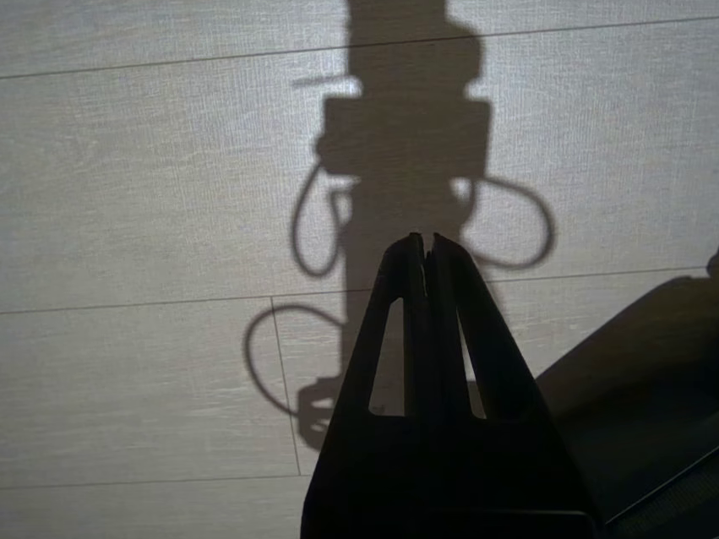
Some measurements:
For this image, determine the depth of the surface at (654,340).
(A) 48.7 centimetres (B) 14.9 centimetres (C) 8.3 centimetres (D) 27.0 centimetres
(A)
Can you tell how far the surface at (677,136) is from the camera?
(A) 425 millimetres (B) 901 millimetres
(A)
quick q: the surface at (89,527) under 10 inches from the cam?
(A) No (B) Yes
(A)
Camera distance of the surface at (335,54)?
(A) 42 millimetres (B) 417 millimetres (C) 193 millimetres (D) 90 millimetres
(B)
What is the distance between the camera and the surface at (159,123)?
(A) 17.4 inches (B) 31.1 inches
(A)
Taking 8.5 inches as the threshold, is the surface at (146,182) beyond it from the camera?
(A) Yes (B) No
(A)
